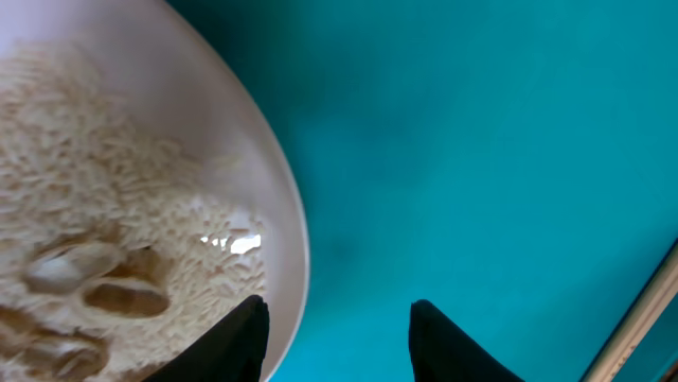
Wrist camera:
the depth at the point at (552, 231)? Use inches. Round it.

6 inches.

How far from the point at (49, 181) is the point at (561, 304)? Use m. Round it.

0.22 metres.

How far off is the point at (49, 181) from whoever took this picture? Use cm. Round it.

9 centimetres.

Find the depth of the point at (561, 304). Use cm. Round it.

18 centimetres.

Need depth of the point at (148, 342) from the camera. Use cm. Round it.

12 centimetres.

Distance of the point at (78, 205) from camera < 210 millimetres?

Yes.

